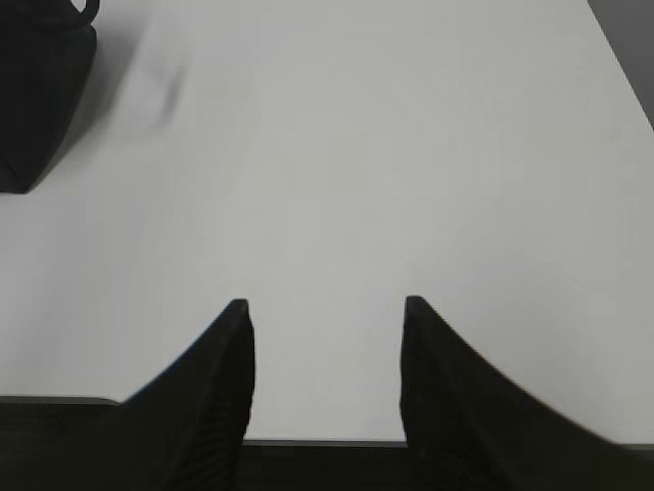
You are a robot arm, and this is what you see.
What's the depth of the point at (430, 126) in this frame? Reply in plain English.
The point at (430, 126) has a depth from the camera of 0.453m.
depth of the point at (586, 459)
Reply in plain English.
Measured from the camera, the point at (586, 459) is 0.060m away.
Does the point at (382, 450) or the point at (287, 85) sit farther from the camera? Reply in plain English.
Comparing how far the point at (382, 450) and the point at (287, 85) are from the camera, the farther is the point at (287, 85).
hey which is further back, the point at (95, 173) or the point at (24, 315)
Reply in plain English.
When the point at (95, 173) and the point at (24, 315) are compared by camera distance, the farther is the point at (95, 173).
